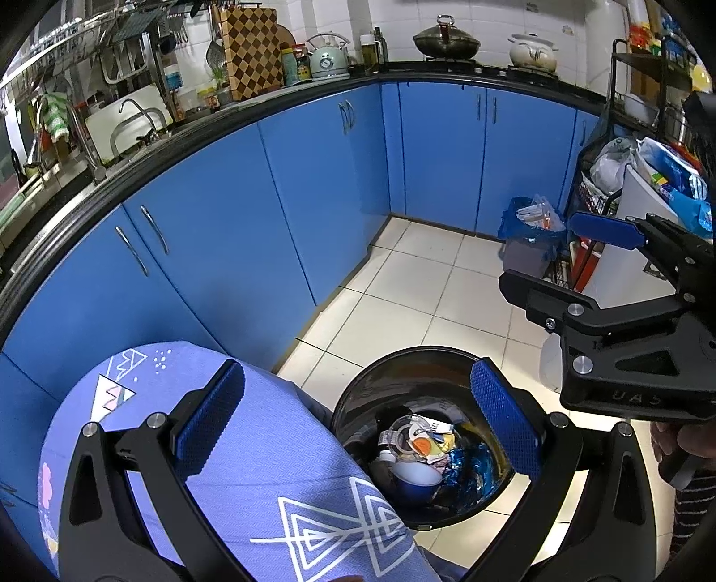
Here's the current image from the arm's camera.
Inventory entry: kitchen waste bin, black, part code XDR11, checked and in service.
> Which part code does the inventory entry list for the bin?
The entry lists the part code XDR11.
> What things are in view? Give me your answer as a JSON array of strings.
["blue cabinets", "dark countertop", "black bin", "patterned cloth", "checkered cutting board", "kettle", "lidded pan", "white pot", "faucet", "dish rack", "tiled floor", "gripper jaws"]
> which of point (452,447) and point (498,247) does the camera see from farther away
Point (498,247).
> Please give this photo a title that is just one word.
Kitchen
> Quick one: depth of the blue bag near (530,233)? Give it in millimetres.
About 874 millimeters.
> Estimate the distance from the camera to the light-blue patterned cloth near (224,448). Give it in millimetres.
About 202 millimeters.
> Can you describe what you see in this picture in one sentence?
A kitchen with blue cabinets, a dark countertop and a light tiled floor is seen past black gripper jaws with blue pads, with a black bin holding assorted items and a blue-purple patterned cloth in front.
